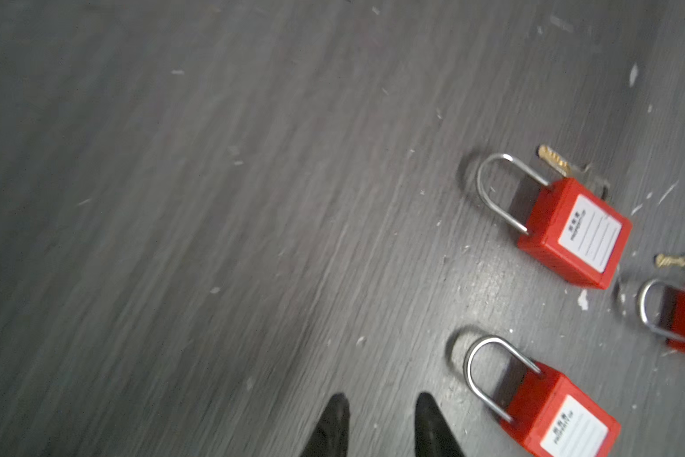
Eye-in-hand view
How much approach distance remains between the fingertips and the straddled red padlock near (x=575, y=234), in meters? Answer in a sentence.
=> Along the gripper's pointing direction, the straddled red padlock near (x=575, y=234) lies ahead of the fingertips by 0.074 meters.
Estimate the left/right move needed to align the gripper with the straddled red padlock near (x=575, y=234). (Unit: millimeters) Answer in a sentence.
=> The off-center distance of the straddled red padlock near (x=575, y=234) from the gripper centerline is 102 millimeters to the right.
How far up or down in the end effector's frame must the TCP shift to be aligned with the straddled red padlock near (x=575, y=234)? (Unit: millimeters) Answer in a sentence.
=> The gripper's vertical error to the straddled red padlock near (x=575, y=234), expressed in its own frame, is 24 millimeters up.
